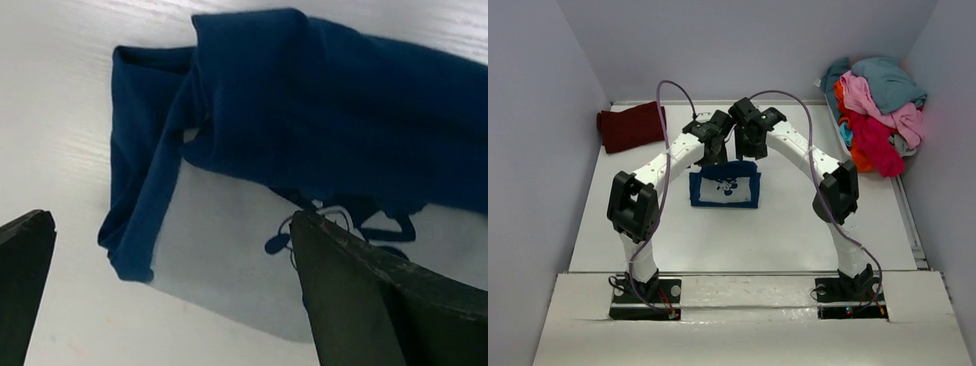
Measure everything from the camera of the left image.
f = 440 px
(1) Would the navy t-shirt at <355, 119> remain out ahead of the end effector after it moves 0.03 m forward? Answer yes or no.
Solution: Yes
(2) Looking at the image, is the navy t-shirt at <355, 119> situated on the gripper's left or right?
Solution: Right
